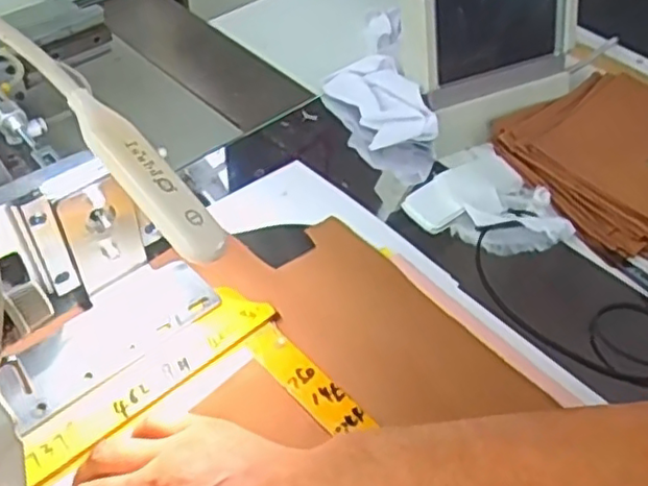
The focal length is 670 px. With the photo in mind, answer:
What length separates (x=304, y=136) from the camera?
0.58 meters

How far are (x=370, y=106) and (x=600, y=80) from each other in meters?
0.26

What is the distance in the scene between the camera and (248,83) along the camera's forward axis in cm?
79.7

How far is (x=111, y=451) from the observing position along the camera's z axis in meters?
0.33

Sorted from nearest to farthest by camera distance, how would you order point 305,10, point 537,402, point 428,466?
point 428,466, point 537,402, point 305,10

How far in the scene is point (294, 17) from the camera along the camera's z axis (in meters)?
0.79

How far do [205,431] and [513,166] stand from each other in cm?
35.4

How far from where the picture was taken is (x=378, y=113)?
1.849 feet

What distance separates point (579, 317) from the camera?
50.4cm

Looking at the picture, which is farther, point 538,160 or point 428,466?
point 538,160

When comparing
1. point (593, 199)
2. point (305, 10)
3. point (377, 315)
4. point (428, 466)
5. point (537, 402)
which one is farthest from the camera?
point (305, 10)

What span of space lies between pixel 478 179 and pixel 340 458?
0.975 feet

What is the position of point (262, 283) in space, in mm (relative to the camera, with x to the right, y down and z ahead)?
(-43, 28, 471)

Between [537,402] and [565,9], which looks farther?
[565,9]

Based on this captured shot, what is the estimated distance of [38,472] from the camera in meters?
0.36

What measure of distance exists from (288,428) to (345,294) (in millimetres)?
114

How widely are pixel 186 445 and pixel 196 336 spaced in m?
0.10

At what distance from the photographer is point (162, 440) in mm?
338

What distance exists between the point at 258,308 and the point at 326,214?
0.359 feet

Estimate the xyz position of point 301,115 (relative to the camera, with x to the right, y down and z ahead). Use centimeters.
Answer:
(-2.1, -11.5, 59.8)

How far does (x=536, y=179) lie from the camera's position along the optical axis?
0.55 metres

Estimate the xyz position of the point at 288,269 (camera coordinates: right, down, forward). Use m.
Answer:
(-0.025, 0.019, 0.479)
